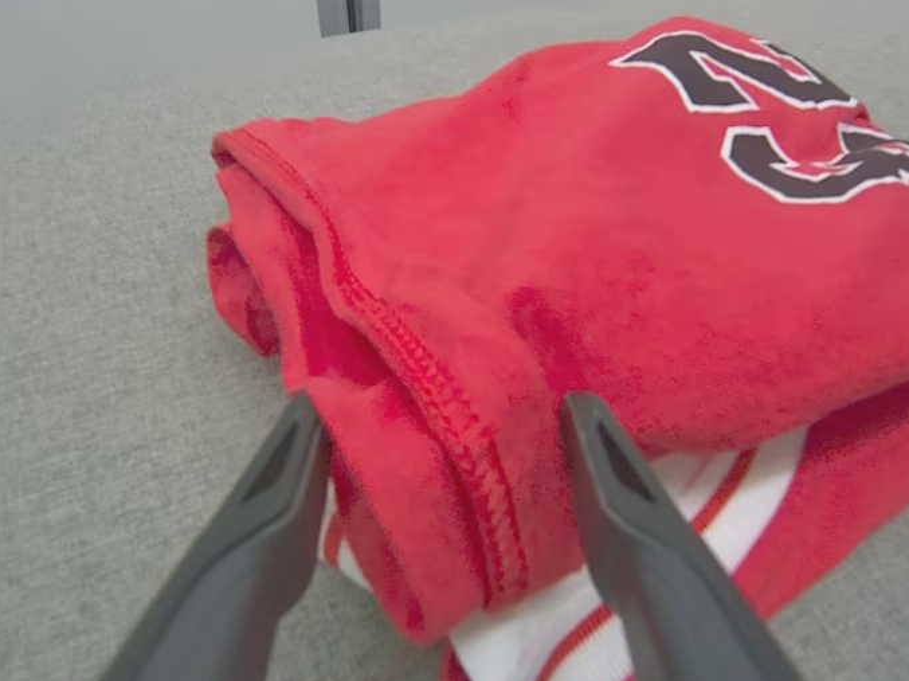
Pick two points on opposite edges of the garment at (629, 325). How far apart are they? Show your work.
Real span: about 15.8 cm
Endpoints: (440, 100), (832, 566)
Span in the image = sqrt((832 - 440)^2 + (566 - 100)^2) = 609 px
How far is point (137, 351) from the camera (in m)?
0.171
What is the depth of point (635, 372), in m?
0.120
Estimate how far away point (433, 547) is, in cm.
9.5
